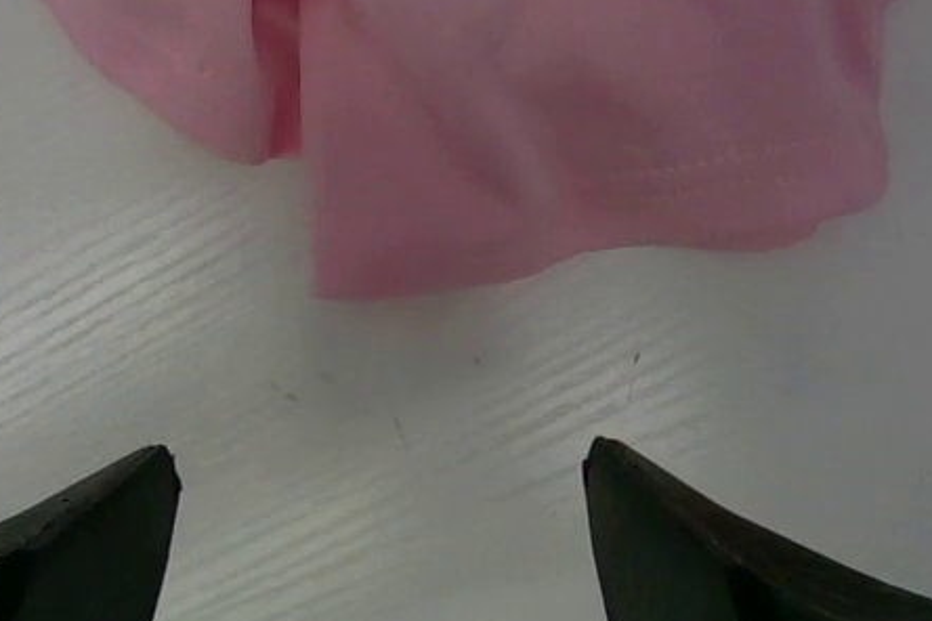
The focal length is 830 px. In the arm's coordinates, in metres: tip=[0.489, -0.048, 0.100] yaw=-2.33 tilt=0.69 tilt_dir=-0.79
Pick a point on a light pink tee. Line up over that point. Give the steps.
Light pink tee: at (527, 57)
Spot straight below the gripper: (384, 382)
Error right in the image ~ 0.037 m
Error up in the image ~ 0.080 m
Image right, in the arm's axes = (cos(yaw), sin(yaw)) = (cos(-2.33), sin(-2.33)) = (-0.688, -0.725)
Image up, in the arm's axes = (-sin(yaw), cos(yaw)) = (0.725, -0.688)
Move = error right * image right + error up * image up = 0.037 * (-0.688, -0.725) + 0.080 * (0.725, -0.688) = (0.033, -0.082) m
Target = tip + move = (0.489, -0.048) + (0.033, -0.082) = (0.522, -0.130) m
Distance to move = sqrt(0.033**2 + (-0.082)**2) = 0.088 m
Lined up before moving (within 0.02 m)? 0.088 >= 0.02, so no
